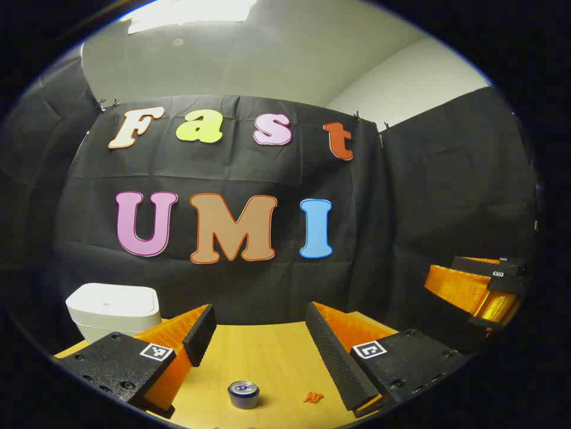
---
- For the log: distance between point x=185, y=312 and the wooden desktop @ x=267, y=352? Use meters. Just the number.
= 0.379
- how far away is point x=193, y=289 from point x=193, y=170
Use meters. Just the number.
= 0.539
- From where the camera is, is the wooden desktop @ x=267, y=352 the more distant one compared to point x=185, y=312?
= no
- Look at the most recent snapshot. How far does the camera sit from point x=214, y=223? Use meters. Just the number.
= 0.651
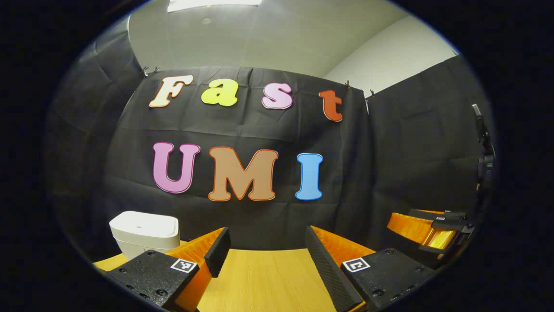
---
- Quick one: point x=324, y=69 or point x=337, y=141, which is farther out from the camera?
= point x=324, y=69
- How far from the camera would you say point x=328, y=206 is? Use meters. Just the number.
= 0.743
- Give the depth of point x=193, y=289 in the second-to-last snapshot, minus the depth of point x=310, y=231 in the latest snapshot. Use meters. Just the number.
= 0.480
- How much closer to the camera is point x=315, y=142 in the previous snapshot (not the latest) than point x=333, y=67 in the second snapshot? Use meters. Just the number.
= 0.822
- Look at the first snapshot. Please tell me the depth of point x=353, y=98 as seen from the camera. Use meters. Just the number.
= 1.299
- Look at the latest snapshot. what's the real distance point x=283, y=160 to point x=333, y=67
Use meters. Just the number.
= 1.802
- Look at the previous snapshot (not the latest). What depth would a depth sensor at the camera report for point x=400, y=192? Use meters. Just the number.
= 0.739
